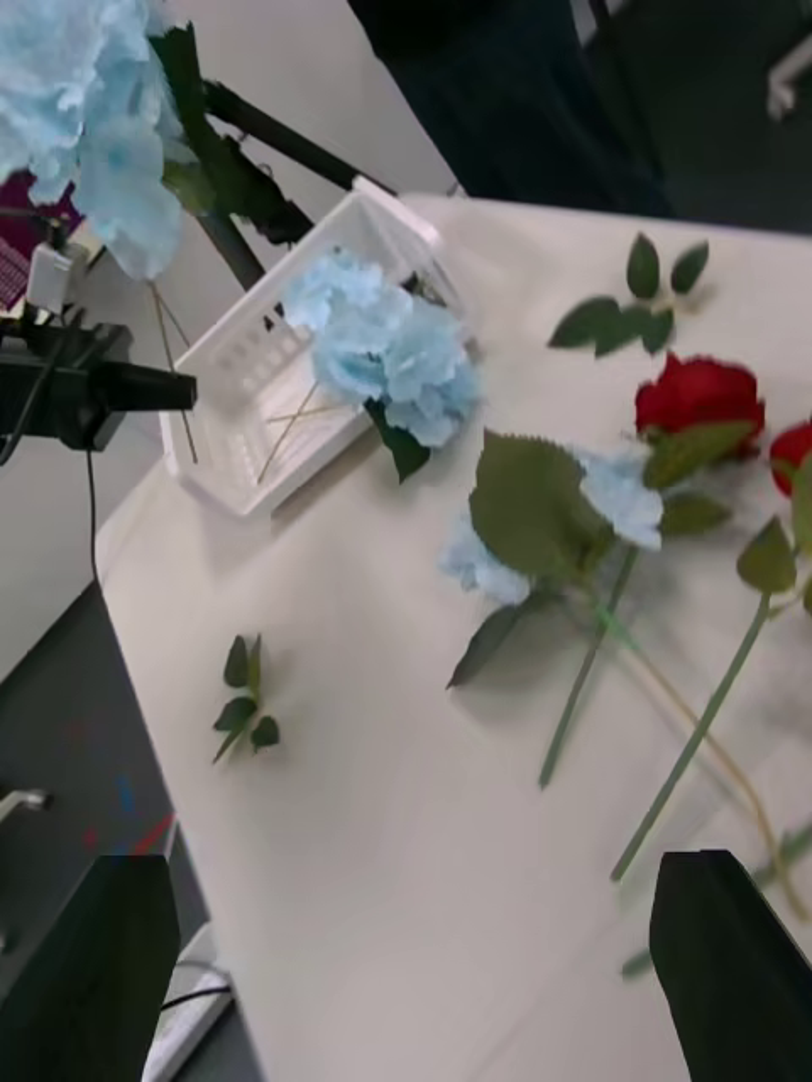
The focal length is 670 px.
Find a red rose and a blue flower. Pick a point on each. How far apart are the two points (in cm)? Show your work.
Red rose: pixel (689, 393), depth ≈ 43.7 cm
Blue flower: pixel (466, 558), depth ≈ 45.3 cm
Offset in the image plane ≈ 18.3 cm
Depth offset = 45.3 - 43.7 = 1.6 cm
Total distance = sqrt(offset in the image plane^2 + depth offset^2) = sqrt(18.3^2 + 1.6^2) = 18.4 cm
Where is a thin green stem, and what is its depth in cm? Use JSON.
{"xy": [630, 558], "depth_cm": 46.8}
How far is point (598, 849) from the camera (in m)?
0.39
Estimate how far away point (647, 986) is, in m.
0.34
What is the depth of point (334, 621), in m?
0.62
